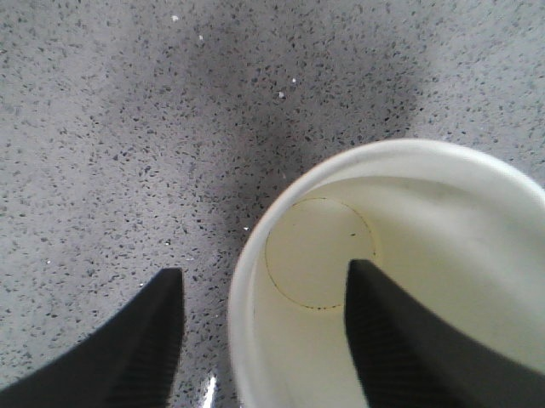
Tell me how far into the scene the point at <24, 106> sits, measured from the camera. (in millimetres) That's 224 mm.
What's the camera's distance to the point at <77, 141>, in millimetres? Depth: 224 mm.
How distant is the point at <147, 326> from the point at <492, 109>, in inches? Best guess: 8.9 in.
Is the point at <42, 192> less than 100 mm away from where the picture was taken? no
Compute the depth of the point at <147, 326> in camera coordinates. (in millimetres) I'd estimate 85 mm.
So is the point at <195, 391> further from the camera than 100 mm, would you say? yes
